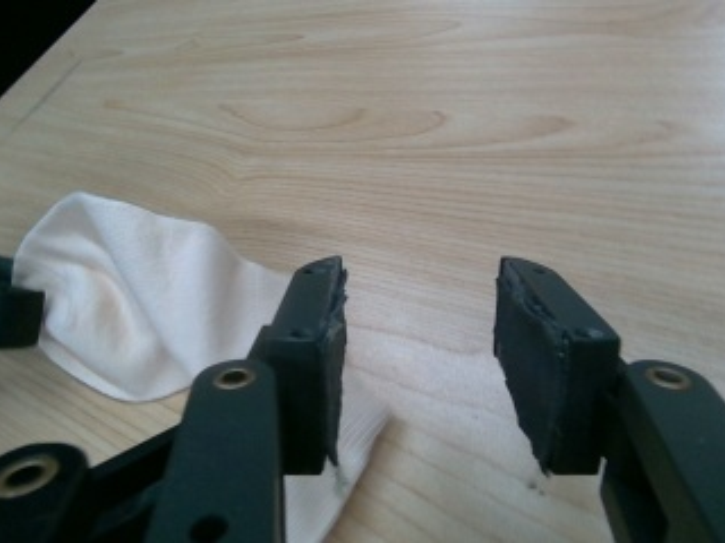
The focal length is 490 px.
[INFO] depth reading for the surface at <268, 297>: 6.9 inches
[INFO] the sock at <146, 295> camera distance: 7.0 inches
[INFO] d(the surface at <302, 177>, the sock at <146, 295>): 3.2 inches
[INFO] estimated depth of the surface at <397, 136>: 8.2 inches
